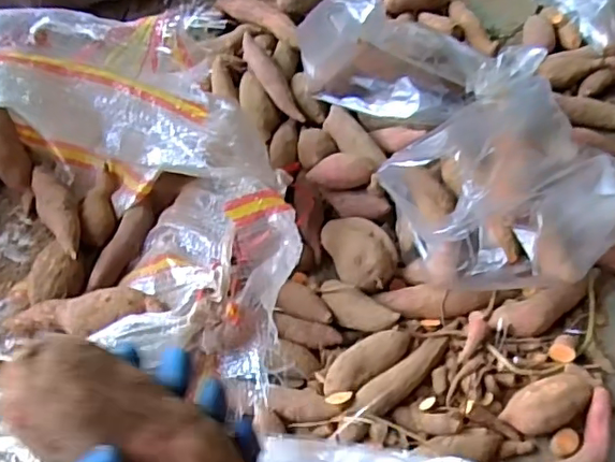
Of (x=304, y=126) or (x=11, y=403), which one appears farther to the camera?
(x=304, y=126)

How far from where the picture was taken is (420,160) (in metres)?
0.530

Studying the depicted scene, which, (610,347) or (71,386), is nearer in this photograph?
(71,386)

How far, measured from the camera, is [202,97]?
1.840 ft

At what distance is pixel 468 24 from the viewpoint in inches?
30.86

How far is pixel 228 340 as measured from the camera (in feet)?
1.723

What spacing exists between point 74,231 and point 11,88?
0.151m

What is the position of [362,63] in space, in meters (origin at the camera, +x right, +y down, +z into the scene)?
(0.059, -0.181, 0.654)

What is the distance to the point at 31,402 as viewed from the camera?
0.268m

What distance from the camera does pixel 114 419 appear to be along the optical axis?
0.887 ft

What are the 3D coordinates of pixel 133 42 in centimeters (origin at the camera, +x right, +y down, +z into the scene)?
(-16.5, -17.9, 57.1)

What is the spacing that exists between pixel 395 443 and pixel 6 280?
0.426m

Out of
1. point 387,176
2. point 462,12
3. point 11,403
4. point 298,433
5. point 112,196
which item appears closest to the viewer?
point 11,403

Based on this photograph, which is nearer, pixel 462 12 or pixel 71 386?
pixel 71 386

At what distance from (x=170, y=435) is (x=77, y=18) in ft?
1.443

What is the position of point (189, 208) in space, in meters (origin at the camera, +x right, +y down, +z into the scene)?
(-0.121, -0.023, 0.618)

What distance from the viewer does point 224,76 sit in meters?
0.751

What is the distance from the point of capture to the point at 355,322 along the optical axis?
550mm

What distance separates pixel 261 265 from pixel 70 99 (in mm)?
225

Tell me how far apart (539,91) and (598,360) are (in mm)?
248

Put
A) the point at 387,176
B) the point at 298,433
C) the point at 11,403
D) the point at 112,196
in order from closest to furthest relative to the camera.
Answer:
the point at 11,403, the point at 298,433, the point at 387,176, the point at 112,196

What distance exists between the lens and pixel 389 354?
528 millimetres

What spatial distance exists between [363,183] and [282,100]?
0.175 meters
